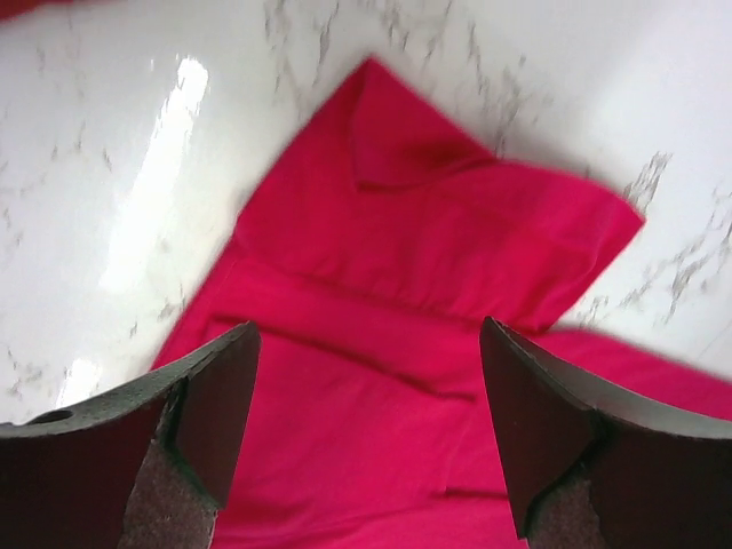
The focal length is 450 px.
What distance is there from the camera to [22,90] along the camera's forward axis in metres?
0.186

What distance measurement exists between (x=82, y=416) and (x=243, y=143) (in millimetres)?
164

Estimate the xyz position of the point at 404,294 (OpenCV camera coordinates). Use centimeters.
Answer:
(1.8, 1.0, 26.1)

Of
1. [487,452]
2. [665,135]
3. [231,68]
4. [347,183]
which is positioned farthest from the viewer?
[487,452]

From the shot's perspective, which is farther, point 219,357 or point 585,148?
point 585,148

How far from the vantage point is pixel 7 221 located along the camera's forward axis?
20.7cm

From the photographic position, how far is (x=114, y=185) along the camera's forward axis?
209 mm

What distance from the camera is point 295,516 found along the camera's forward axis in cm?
32.7

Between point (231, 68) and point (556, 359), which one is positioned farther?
point (231, 68)

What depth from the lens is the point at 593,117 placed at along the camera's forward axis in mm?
239

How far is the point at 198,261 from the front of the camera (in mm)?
233

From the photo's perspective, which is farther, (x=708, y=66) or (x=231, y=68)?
(x=708, y=66)

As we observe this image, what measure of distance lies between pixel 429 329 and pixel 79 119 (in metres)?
0.208

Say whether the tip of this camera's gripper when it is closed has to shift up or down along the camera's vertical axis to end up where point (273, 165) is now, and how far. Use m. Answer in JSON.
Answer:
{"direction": "up", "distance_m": 0.073}

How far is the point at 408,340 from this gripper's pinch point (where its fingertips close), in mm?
131

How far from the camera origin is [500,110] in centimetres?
22.8

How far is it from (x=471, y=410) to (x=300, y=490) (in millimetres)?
134

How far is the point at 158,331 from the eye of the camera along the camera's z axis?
0.810ft

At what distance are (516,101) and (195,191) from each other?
0.167 metres

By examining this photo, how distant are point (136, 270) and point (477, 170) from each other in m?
0.183

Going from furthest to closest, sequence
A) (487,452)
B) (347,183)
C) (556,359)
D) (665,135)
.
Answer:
(487,452) → (665,135) → (347,183) → (556,359)

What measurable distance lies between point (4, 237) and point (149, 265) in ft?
0.210

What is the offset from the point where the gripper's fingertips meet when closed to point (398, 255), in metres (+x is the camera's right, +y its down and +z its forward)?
(0.016, -0.030, 0.101)

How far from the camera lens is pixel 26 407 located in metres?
0.253

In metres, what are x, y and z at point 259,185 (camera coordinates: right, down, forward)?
(-0.056, -0.044, 0.220)

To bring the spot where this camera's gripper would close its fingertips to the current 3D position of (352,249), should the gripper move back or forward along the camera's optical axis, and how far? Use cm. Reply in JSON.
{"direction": "forward", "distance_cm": 9.5}

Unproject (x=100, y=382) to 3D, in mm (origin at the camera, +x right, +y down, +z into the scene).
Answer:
(-156, 61, 254)
